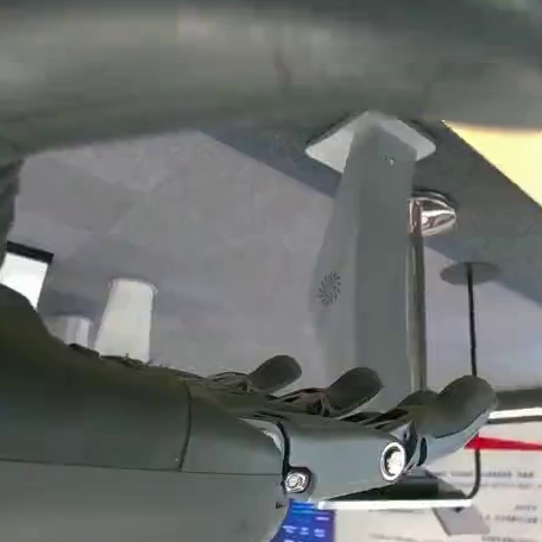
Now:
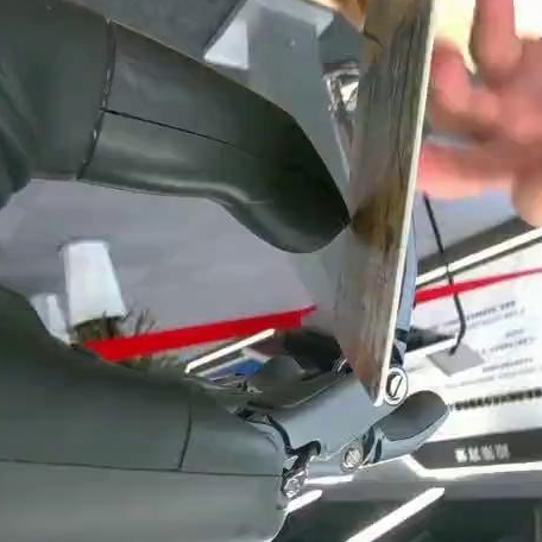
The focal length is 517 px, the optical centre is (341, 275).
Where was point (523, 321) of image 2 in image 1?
[537, 498]
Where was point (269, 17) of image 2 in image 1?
[376, 134]
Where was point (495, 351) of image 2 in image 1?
[500, 520]
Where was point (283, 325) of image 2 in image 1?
hidden
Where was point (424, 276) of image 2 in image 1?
hidden
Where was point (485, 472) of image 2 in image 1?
out of view
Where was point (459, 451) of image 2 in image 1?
out of view
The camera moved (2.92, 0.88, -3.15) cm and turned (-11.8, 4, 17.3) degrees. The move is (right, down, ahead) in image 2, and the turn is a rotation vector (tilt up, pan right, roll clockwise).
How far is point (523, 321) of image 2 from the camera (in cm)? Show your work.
Match in image 1: (537, 498)
Lens distortion: small
Without the rotation = (537, 498) rotated by (11.8, -4, -17.3) degrees = (526, 322)
Parallax in x = 526 − 523 = 3 px, too small to triangulate
Depth ≈ 506.3 cm
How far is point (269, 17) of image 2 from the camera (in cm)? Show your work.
Match in image 1: (376, 134)
Lens distortion: small
Without the rotation = (376, 134) rotated by (11.8, -4, -17.3) degrees = (278, 14)
Parallax in x = 278 − 269 = 9 px, too small to triangulate
Depth ≈ 138.9 cm
